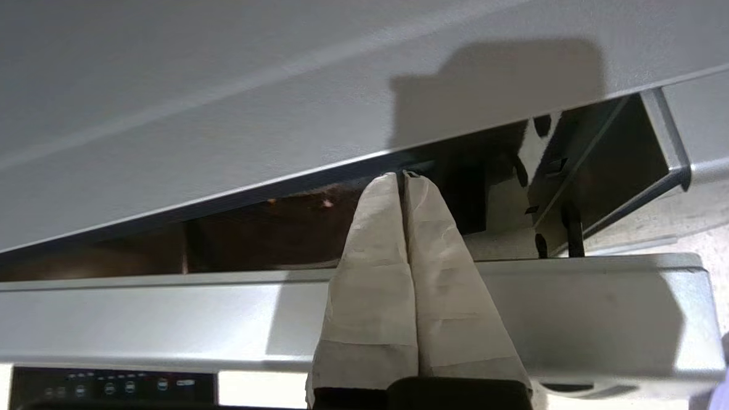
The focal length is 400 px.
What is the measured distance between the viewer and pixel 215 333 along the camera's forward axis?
12.7 centimetres

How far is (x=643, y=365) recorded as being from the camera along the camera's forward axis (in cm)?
9.4

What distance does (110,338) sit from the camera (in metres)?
0.140

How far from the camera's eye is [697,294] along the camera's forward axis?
0.097m

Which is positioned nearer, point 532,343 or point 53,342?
point 532,343

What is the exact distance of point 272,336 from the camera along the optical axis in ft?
0.398

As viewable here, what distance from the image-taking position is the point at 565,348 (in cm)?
9.9

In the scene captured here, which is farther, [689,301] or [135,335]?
[135,335]

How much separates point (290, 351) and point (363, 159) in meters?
0.062

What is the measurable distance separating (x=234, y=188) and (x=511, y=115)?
0.093 m

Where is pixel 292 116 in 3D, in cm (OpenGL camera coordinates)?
(-2.4, 3.0, -13.5)

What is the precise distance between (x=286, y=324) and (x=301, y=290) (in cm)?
1.1

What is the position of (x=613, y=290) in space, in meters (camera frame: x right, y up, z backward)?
(0.062, -0.021, -0.099)

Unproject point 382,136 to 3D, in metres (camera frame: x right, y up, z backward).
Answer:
(0.005, 0.021, -0.125)

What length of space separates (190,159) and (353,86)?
6.6 cm

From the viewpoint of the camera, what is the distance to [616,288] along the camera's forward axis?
99mm

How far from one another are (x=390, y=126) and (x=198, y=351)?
9.5 cm

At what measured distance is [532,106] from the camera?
0.369 ft

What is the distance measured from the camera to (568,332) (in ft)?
0.325

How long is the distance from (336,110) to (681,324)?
0.110 m
